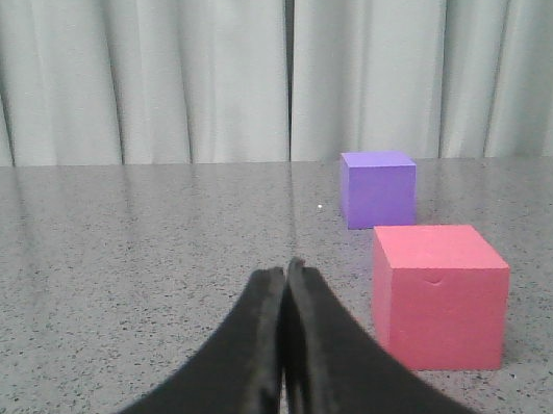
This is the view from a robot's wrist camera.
What's the depth to the purple cube at pixel (378, 187) in millimetres? Format: JSON
=> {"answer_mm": 462}
which is nearer, the spot at (203, 25) or the pink cube at pixel (437, 293)
Format: JSON
=> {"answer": "pink cube at pixel (437, 293)"}
Guess how far the spot at (115, 336) is from the lens. (Unit: millimetres) Format: JSON
=> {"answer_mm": 323}
Depth check: is the spot at (297, 359) in front of the spot at (529, 390) from the camera's point of view? Format: JSON
=> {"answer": true}
Say the depth of the spot at (434, 408). (Unit: millimetres) Format: JSON
=> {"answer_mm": 66}
is the spot at (255, 17) further away than 500mm from cam
Format: JSON
=> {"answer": true}
Along the viewing direction, how far away is the spot at (299, 383) in millimetres? Format: JSON
=> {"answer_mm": 91}
Estimate, in the real 3D scene, the distance from the spot at (434, 408) to the spot at (299, 383). (Unit: millimetres) Format: JSON
=> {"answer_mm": 30}
